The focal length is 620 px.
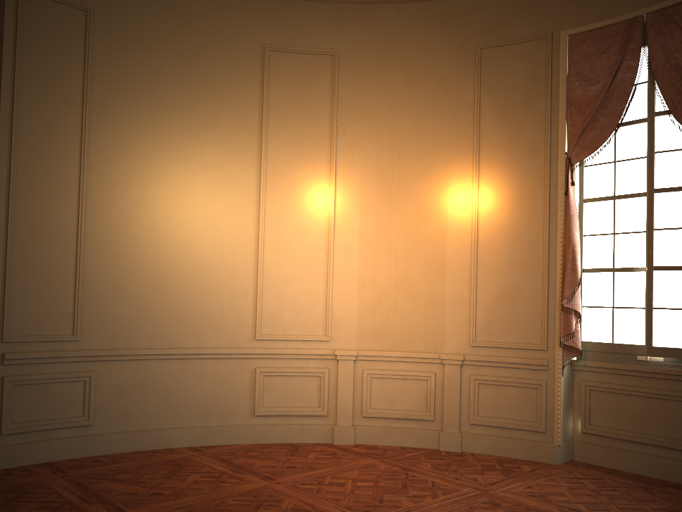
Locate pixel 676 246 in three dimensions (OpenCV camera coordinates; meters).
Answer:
(2.63, -0.08, 4.77)

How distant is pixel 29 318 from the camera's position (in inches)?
200

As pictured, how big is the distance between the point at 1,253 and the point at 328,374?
2.90m

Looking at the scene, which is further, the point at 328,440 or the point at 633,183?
the point at 328,440

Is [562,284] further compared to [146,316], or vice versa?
[146,316]

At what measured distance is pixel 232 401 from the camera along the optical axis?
5835 mm

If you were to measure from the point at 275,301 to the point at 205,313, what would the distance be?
0.66 metres

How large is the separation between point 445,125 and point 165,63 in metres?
2.63

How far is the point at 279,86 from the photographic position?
6.12 metres

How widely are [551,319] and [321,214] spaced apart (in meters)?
2.35

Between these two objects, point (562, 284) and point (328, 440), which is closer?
point (562, 284)

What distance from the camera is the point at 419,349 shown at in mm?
5836

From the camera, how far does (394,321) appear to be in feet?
19.4

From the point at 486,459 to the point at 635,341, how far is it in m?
1.62

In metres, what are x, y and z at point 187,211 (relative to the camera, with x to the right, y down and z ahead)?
(-1.40, -0.40, 5.82)

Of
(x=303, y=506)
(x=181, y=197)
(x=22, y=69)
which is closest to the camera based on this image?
(x=303, y=506)

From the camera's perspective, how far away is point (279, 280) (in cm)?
599

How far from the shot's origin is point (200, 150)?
5896 millimetres

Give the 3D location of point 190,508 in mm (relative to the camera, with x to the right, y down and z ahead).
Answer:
(-966, 1618, 4005)

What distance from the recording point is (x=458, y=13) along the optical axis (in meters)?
5.97

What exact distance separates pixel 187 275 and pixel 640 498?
4.14 meters

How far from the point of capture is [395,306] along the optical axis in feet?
19.4

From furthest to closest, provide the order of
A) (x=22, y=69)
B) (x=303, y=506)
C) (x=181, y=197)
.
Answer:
(x=181, y=197) > (x=22, y=69) > (x=303, y=506)
